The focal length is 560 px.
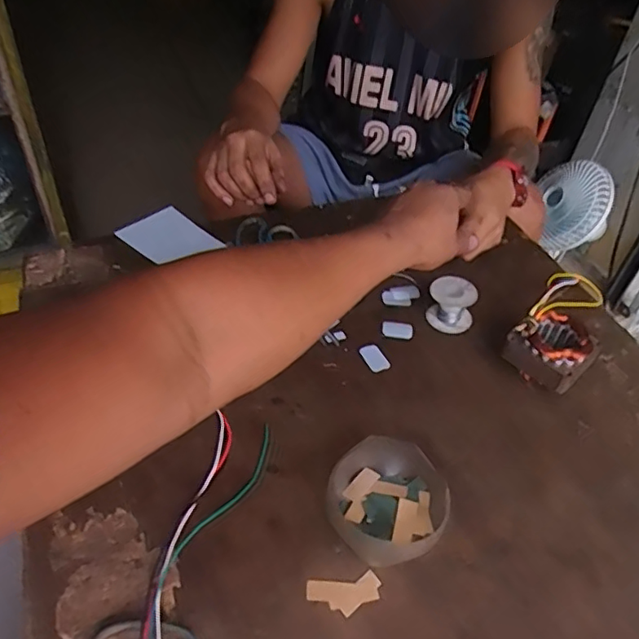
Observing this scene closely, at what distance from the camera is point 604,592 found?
1.446 feet

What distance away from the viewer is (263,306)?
1.151 feet

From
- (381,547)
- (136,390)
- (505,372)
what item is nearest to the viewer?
(136,390)

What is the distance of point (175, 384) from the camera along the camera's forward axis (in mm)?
298

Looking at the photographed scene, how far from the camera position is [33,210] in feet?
2.915

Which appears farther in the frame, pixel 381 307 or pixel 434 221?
pixel 381 307

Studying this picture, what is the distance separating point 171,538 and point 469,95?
0.963 m

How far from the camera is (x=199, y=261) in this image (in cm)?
33.2

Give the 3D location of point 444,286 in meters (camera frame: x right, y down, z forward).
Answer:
(0.140, -0.037, 0.623)

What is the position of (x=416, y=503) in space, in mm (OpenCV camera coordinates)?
(78, 148, 448)

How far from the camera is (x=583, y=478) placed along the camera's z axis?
51.3cm

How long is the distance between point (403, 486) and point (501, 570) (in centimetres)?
9.7

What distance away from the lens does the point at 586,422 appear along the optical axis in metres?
0.556

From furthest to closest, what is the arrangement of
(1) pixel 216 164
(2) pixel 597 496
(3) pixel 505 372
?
(1) pixel 216 164 > (3) pixel 505 372 > (2) pixel 597 496

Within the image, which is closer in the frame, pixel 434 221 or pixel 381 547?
pixel 381 547

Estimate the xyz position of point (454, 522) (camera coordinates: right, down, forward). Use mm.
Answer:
(109, 164, 451)

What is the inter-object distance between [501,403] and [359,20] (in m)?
0.682

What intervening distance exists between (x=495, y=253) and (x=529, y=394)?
0.244 m

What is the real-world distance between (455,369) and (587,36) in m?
1.181

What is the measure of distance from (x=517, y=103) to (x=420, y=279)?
1.282 feet

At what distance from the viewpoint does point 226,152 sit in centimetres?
65.8

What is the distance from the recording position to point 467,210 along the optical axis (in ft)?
2.022

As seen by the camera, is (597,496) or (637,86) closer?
(597,496)
